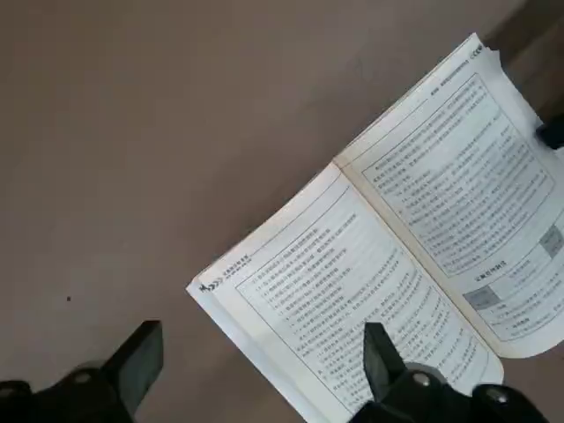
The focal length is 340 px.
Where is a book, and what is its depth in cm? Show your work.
Pixel: (426, 233)
Edges: (332, 160), (504, 356)
Size in the image = sqrt((504 - 332)**2 + (356 - 160)**2) = 261 px
Actual size ~ 23.1 cm
Depth = focal length * actual size / size in the image = 340 * 23.1 / 261 = 30.1 cm
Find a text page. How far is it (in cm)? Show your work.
Pixel: (323, 269)
Edges: (289, 379), (421, 268)
Size in the image = sqrt((421 - 289)**2 + (379 - 268)**2) = 172 px
Actual size ~ 14.1 cm
Depth = focal length * actual size / size in the image = 340 * 14.1 / 172 = 27.9 cm
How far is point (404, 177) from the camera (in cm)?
26.7
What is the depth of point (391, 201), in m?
0.275
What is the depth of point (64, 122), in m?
0.268
